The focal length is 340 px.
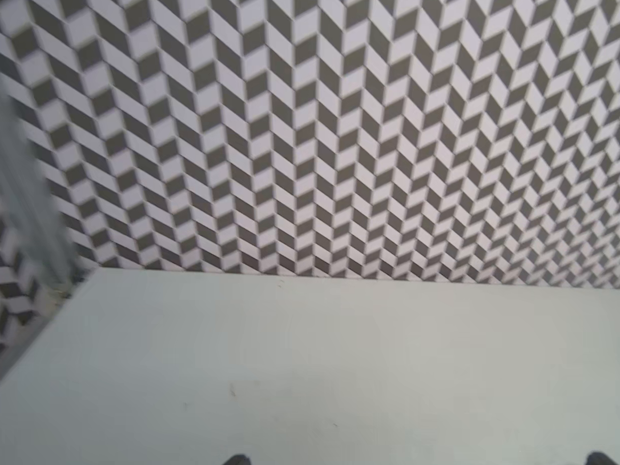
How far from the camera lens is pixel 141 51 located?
0.414 m

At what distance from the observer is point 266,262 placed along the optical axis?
539 mm

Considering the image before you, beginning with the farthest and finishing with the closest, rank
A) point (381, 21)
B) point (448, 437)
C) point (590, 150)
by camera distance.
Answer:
point (590, 150), point (381, 21), point (448, 437)

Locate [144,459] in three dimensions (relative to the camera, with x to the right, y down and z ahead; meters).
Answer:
(-0.142, 0.190, 0.331)

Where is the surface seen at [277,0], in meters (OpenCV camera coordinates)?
(-0.025, -0.213, 0.373)

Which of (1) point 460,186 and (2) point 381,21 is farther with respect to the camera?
(1) point 460,186

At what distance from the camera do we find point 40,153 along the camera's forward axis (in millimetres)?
475

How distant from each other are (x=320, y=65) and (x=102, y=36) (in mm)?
210

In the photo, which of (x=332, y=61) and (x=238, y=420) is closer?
(x=238, y=420)

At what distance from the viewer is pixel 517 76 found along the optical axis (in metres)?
0.378

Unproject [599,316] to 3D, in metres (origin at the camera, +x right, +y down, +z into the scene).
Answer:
(0.485, 0.131, 0.469)

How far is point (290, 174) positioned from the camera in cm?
47.2

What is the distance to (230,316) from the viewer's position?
0.472m

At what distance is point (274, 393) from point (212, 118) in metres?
0.300

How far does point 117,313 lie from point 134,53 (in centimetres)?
27.8

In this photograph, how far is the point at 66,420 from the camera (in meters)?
0.368

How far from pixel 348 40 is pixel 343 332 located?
0.324 meters

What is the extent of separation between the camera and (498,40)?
1.188 feet

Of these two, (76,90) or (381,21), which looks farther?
(76,90)

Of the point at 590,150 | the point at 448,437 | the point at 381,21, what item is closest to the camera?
the point at 448,437

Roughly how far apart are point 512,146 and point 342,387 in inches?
14.64

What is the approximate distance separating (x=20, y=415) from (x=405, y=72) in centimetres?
49.8

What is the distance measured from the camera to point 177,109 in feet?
1.454
